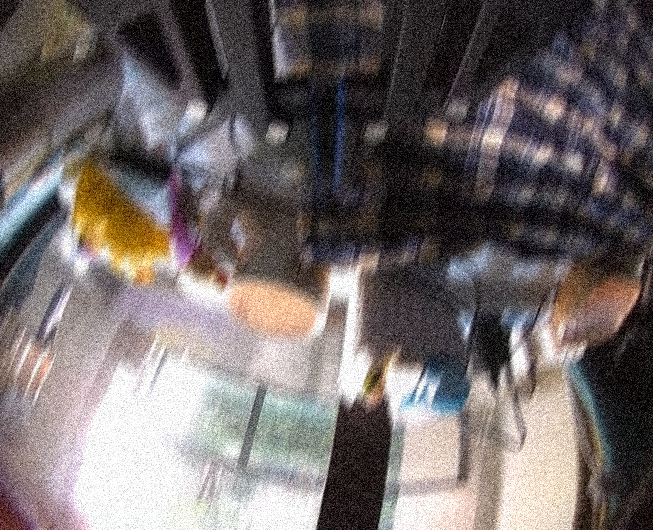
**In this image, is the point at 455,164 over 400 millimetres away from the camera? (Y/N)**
N

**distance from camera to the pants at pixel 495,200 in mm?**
The camera sees the pants at pixel 495,200 at a depth of 183 millimetres.

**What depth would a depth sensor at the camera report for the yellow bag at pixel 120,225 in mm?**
The depth of the yellow bag at pixel 120,225 is 194 millimetres.

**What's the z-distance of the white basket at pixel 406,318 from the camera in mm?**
The white basket at pixel 406,318 appears at a camera distance of 196 millimetres.

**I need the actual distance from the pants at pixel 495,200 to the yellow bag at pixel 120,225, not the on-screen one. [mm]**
distance from the pants at pixel 495,200 to the yellow bag at pixel 120,225 is roughly 352 millimetres

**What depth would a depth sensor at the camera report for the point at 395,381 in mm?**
The picture puts the point at 395,381 at a depth of 176 millimetres.

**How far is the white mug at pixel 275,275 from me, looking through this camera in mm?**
Measured from the camera, the white mug at pixel 275,275 is 198 millimetres away.

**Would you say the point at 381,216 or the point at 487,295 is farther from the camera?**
Between the point at 487,295 and the point at 381,216, the one that lies farther from the camera is the point at 487,295.

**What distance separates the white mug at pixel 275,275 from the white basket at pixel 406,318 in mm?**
Between the white mug at pixel 275,275 and the white basket at pixel 406,318, the distance is 108 millimetres.

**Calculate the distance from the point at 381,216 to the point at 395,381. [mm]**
In the real scene, the point at 381,216 and the point at 395,381 are separated by 126 millimetres, point to point.

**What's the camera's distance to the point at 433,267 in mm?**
The camera depth at the point at 433,267 is 237 millimetres.

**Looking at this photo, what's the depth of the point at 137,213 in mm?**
The picture puts the point at 137,213 at a depth of 207 millimetres.

